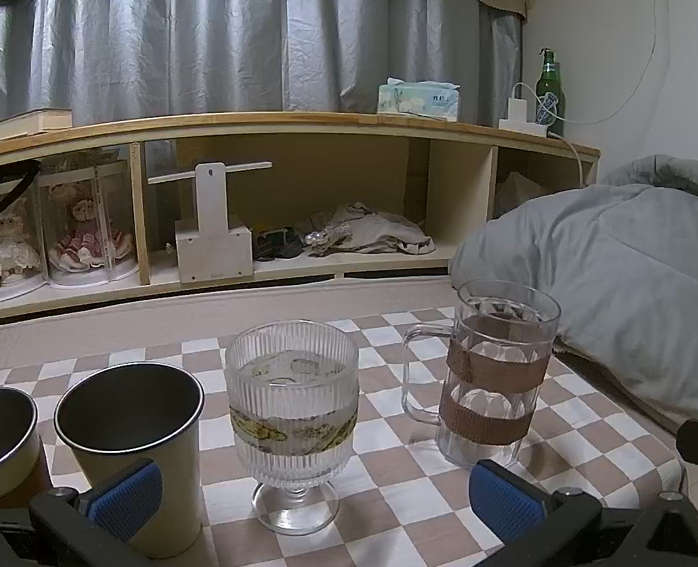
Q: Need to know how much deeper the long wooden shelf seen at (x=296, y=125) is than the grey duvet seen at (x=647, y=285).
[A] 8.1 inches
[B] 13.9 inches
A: [A] 8.1 inches
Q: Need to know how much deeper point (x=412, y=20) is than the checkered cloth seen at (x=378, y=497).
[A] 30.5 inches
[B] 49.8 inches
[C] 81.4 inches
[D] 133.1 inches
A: [A] 30.5 inches
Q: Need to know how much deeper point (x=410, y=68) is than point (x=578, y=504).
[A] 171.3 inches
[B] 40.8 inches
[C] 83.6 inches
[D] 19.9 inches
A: [B] 40.8 inches
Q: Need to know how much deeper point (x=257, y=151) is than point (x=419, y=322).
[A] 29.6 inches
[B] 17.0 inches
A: [B] 17.0 inches
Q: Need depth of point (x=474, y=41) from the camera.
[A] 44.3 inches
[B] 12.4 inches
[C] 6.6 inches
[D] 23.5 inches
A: [A] 44.3 inches
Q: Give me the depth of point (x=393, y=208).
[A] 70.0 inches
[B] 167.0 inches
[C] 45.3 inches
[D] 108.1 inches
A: [C] 45.3 inches
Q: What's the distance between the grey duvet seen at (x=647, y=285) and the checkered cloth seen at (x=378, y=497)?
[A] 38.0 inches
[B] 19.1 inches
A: [B] 19.1 inches
